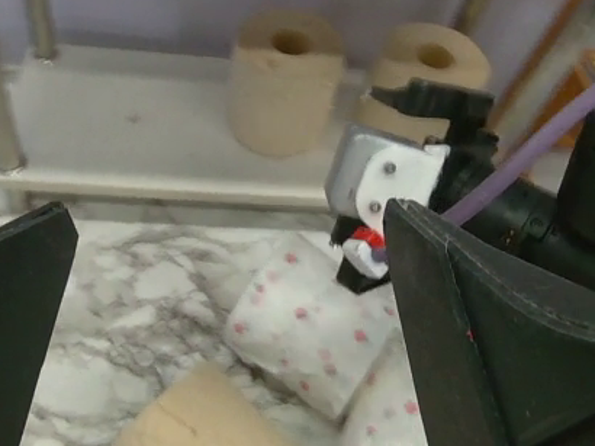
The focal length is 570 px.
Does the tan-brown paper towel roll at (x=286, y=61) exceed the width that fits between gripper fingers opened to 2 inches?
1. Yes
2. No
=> 1
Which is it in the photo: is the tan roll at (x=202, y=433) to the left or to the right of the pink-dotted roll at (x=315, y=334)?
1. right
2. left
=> 2
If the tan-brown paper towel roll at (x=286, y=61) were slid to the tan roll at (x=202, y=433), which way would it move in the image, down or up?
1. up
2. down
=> 2
